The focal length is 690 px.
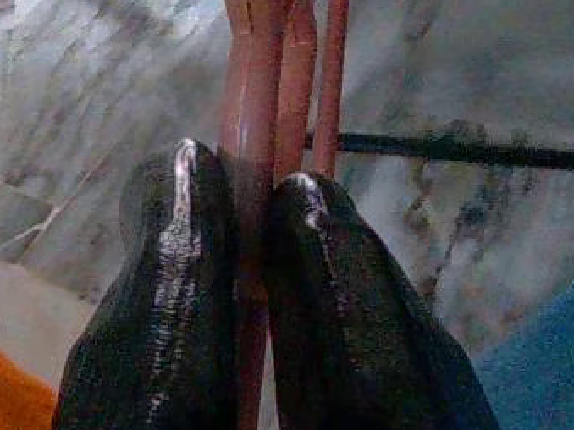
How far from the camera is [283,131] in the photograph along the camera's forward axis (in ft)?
0.388

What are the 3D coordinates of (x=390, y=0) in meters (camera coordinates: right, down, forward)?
(0.155, -0.328, 1.072)

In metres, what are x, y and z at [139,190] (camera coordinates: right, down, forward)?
(-0.019, -0.003, 0.088)

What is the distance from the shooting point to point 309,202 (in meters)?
0.089

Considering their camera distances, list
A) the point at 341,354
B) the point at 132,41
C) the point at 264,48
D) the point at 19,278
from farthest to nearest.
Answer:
the point at 132,41 > the point at 19,278 > the point at 264,48 > the point at 341,354

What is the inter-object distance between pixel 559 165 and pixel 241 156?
837 millimetres

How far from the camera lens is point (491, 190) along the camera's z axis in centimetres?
87.5

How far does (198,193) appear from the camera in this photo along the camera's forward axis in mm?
82

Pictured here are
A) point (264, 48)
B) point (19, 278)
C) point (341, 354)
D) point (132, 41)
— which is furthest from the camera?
point (132, 41)

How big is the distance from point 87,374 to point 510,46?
3.384ft

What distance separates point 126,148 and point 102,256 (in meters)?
0.172

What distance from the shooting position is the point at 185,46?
1.037 m

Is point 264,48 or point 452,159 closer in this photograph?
point 264,48

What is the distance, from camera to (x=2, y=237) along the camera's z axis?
0.855m

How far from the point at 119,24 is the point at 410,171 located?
524mm

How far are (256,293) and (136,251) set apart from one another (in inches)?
1.03

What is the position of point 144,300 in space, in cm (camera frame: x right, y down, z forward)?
(-1.4, 0.8, 6.6)

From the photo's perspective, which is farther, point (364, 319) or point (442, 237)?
point (442, 237)

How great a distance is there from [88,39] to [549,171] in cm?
69.1

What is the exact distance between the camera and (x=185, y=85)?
992mm

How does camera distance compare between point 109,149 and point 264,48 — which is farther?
point 109,149

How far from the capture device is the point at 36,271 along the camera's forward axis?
82.9 cm

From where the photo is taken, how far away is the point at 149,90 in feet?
3.247
